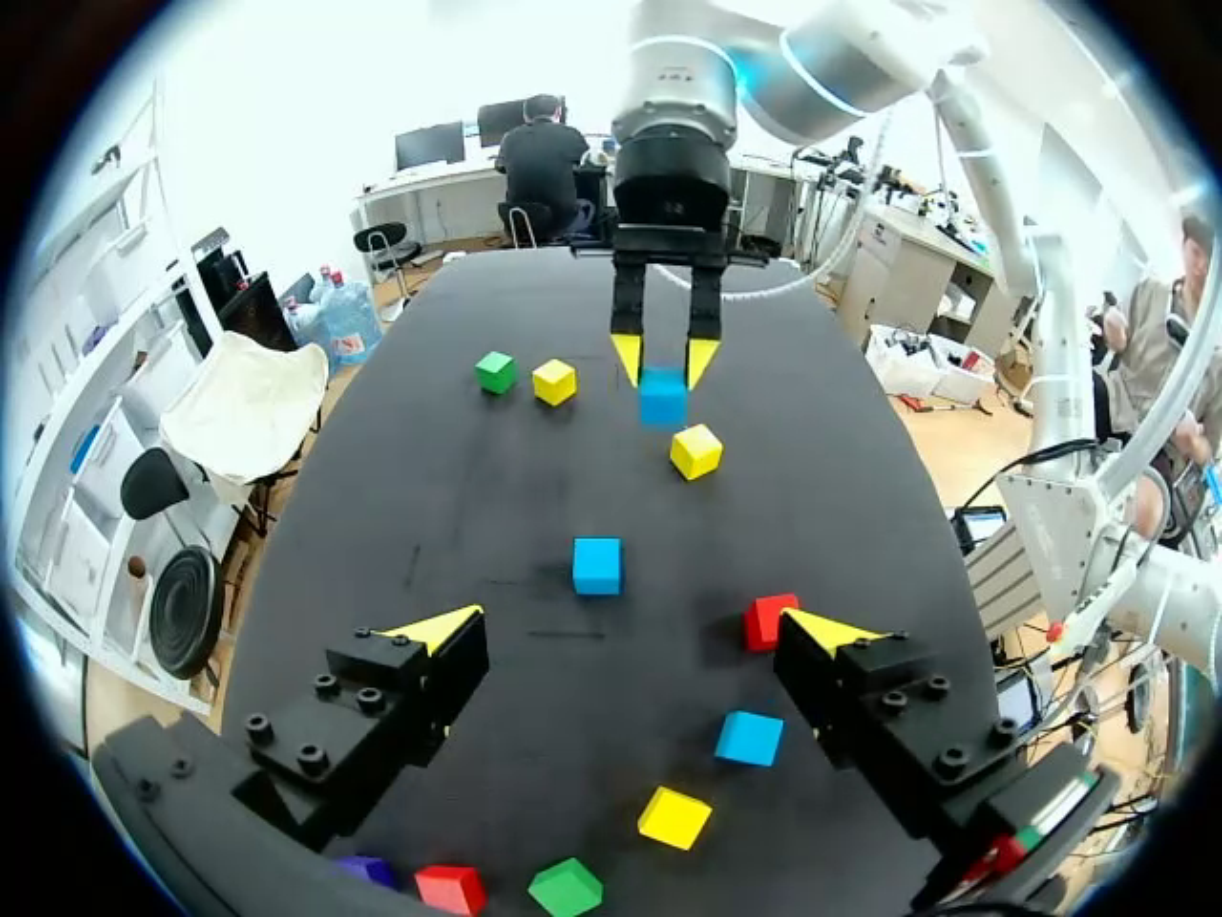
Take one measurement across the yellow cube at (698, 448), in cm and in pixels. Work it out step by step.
True span ≈ 4.3 cm
Edges: (672, 462), (718, 439)
Apparent span = sqrt((718 - 672)^2 + (462 - 439)^2) = 51 px
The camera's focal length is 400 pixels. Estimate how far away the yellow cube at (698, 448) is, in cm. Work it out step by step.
Depth = focal length * true span / apparent span = 400 * 4.3 / 51 = 33.7 cm
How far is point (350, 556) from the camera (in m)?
0.276
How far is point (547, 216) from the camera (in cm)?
157.2
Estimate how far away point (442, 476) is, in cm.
33.4
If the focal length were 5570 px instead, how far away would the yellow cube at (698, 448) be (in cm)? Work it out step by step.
Depth = focal length * true span / apparent span = 5570 * 4.3 / 51 = 469.6 cm
